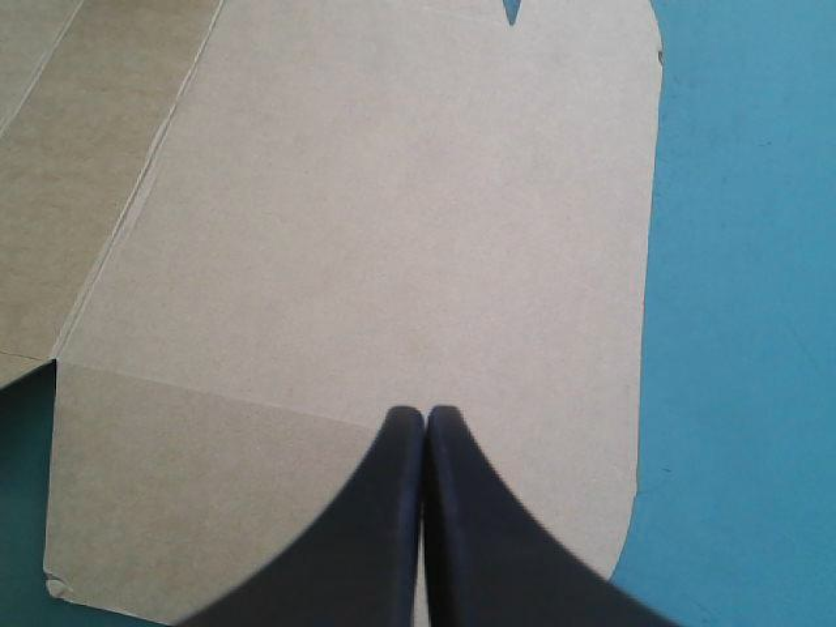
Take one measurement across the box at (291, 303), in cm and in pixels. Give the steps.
True size ≈ 28.4 cm
Edge pixels: (92, 291), (641, 325)
Size in the image = √((641 − 92)² + (325 − 291)²) = 550 px
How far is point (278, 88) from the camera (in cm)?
39.6
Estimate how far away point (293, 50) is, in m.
0.410
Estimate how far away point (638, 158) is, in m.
0.387
